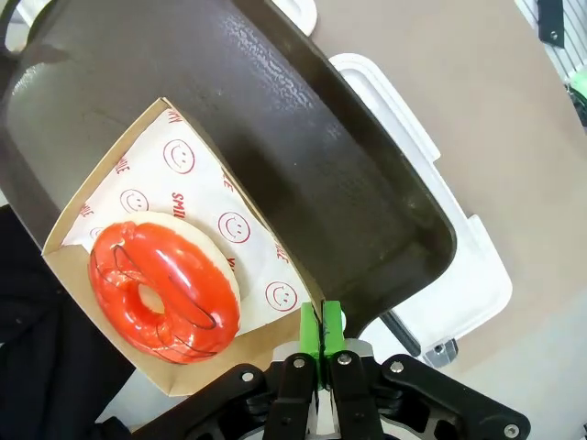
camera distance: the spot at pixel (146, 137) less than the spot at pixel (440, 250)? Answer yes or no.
Yes.
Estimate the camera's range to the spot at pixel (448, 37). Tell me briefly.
Somewhere near 350 millimeters.
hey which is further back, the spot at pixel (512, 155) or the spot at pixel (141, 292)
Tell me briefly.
It's the spot at pixel (512, 155).
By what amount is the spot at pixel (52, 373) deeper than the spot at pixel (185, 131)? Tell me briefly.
199 millimeters, approximately.
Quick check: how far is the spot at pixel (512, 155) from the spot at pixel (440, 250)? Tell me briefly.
It's about 303 millimeters.
